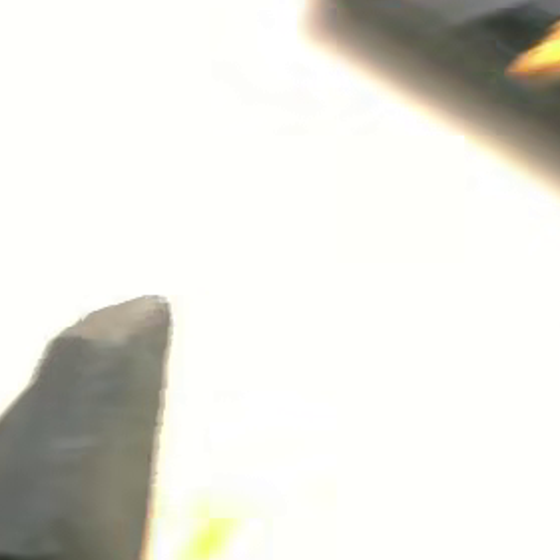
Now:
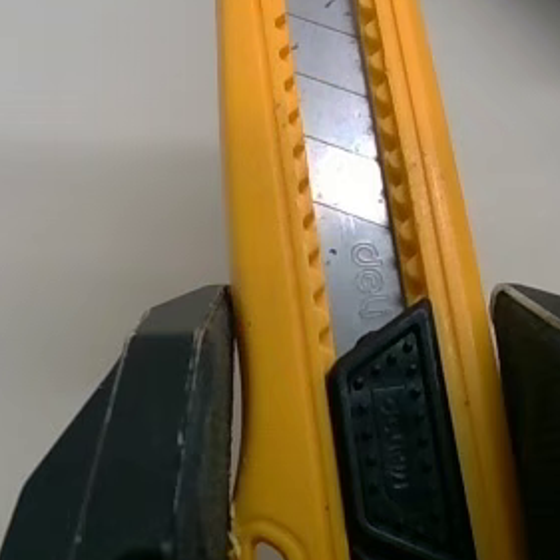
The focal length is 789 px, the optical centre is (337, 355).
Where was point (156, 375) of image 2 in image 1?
on the gripper
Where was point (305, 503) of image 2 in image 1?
out of view
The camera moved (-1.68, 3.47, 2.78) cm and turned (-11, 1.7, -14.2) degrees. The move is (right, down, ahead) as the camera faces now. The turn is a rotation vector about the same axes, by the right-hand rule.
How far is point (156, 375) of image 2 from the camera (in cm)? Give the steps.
Match in image 1: it moves with the camera, so can't triangulate
Depth: about 7.1 cm
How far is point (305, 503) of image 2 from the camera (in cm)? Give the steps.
Match in image 1: out of view, so can't triangulate
Depth: about 8.4 cm
